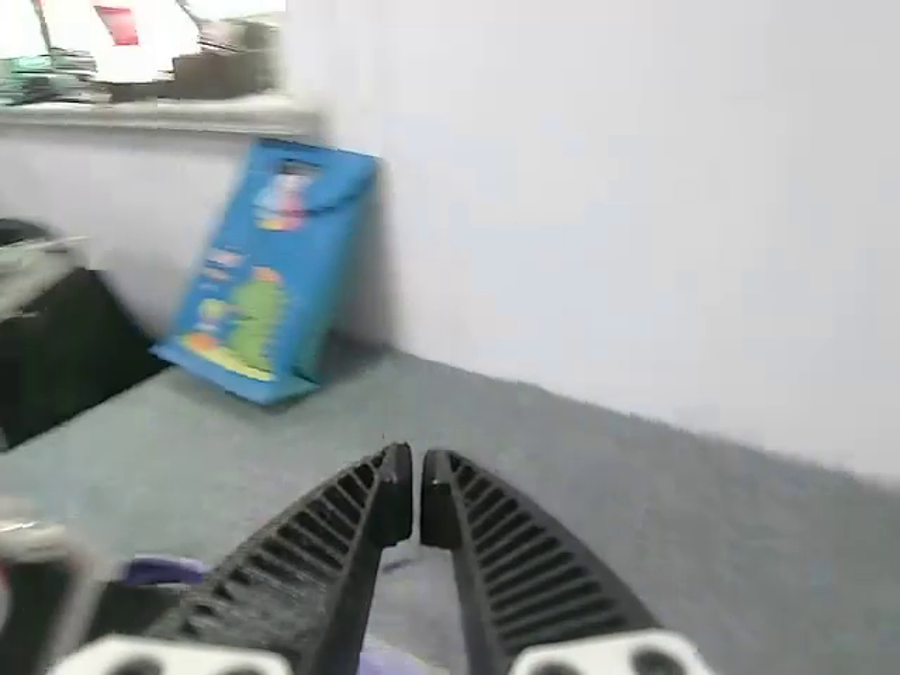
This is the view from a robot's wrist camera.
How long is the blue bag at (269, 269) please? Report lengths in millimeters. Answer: 261
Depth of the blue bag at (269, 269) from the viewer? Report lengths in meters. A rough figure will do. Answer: 0.64
